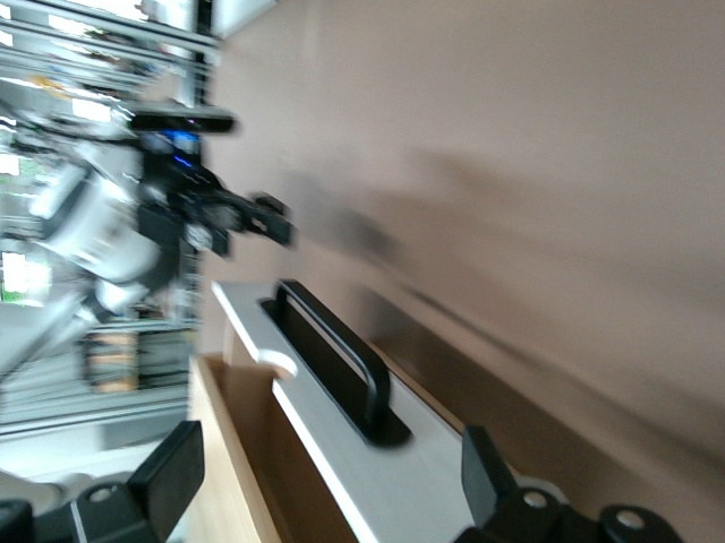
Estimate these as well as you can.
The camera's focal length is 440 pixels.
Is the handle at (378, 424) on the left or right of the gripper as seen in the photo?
right

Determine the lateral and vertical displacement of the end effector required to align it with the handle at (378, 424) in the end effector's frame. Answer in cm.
right by 1.9 / down by 3.3

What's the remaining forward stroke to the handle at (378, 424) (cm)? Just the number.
7.5

